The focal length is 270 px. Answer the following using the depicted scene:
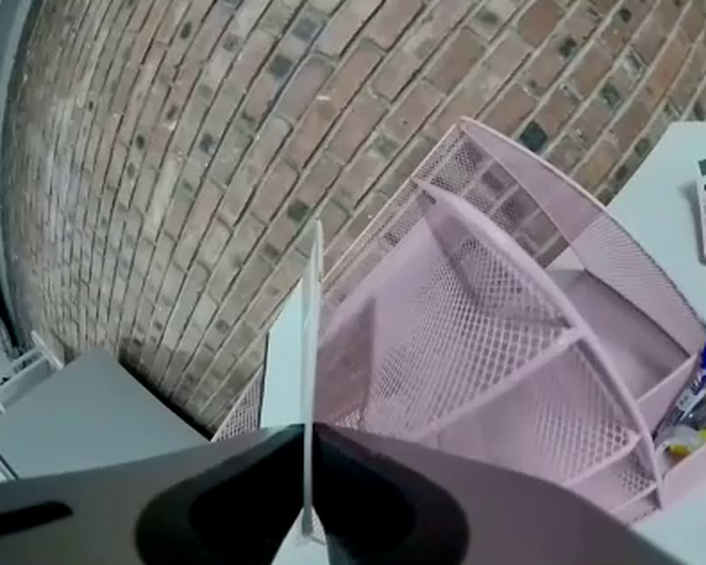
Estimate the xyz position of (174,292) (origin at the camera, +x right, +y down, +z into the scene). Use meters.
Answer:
(-0.458, 0.023, 0.600)

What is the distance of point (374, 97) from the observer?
1.277ft

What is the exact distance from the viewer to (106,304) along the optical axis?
2.205ft

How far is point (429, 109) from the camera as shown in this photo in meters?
0.386

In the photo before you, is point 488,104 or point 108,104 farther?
point 108,104

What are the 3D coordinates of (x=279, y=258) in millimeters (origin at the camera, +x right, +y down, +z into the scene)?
(-145, -49, 521)

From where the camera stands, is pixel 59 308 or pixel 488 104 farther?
pixel 59 308

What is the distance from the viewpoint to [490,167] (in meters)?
0.400

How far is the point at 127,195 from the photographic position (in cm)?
51.2

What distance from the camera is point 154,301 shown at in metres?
0.624

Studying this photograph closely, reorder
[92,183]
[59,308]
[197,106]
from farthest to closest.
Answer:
[59,308] → [92,183] → [197,106]

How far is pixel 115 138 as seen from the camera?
1.500 ft

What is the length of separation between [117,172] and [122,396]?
667 millimetres

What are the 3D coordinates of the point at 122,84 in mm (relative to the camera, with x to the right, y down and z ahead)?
(-509, -473, 405)

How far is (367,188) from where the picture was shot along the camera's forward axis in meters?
0.448

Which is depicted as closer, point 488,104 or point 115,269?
point 488,104

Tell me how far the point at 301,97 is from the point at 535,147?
1.278 feet

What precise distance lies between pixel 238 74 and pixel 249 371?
0.679m

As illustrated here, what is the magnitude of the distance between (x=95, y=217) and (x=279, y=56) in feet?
2.167

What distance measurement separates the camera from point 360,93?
390 mm

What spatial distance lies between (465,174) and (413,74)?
6.97 inches

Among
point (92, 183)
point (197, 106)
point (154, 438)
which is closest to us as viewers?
point (197, 106)

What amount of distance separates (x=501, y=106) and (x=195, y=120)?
1.786 feet
